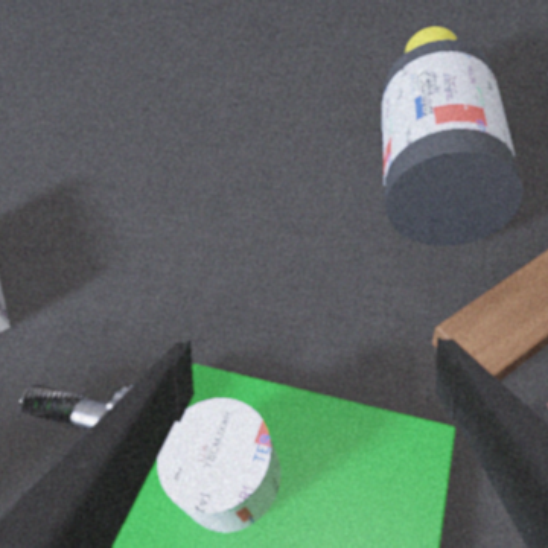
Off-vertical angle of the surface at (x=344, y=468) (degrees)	90
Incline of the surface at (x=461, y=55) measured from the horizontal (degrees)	16
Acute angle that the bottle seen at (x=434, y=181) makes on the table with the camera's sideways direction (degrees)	84
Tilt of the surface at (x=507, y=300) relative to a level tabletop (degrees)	0
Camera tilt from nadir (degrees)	38
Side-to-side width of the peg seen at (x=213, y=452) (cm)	3.6
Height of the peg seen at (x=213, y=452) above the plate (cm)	2.7
